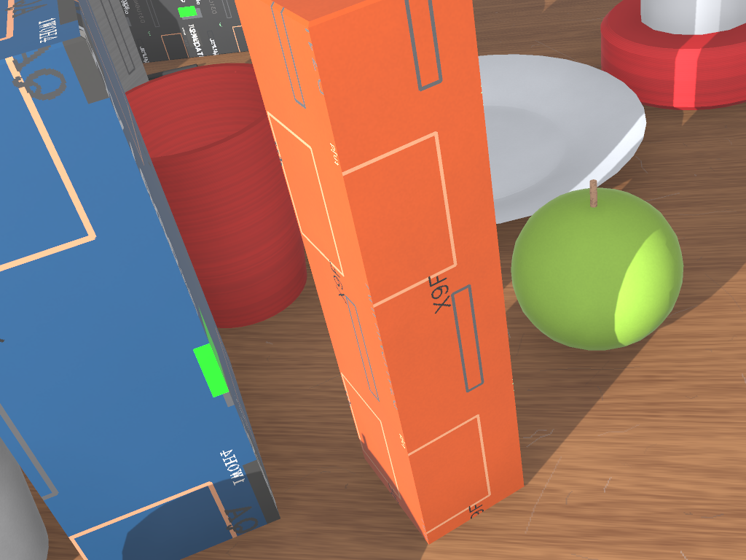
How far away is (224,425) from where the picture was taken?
25.0cm

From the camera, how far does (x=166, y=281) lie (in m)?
0.217

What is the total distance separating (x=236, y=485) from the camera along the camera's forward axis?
0.872 feet

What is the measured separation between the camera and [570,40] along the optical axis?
0.543 m

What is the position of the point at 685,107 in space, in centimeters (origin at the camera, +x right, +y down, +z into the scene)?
(16.8, -9.3, 44.3)

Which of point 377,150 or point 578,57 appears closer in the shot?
point 377,150

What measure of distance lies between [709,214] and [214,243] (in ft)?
0.721

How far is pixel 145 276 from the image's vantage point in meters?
0.214

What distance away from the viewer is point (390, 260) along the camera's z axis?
0.650 feet

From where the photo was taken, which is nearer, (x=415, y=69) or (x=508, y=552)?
(x=415, y=69)

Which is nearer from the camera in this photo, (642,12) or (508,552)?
(508,552)

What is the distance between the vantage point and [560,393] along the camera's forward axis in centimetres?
30.4

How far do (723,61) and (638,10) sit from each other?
0.240ft

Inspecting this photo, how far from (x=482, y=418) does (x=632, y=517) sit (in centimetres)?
6.1

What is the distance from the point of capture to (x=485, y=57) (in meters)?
0.504

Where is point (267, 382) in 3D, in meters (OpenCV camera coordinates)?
(-0.043, 0.042, 0.337)

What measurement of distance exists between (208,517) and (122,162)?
129 mm
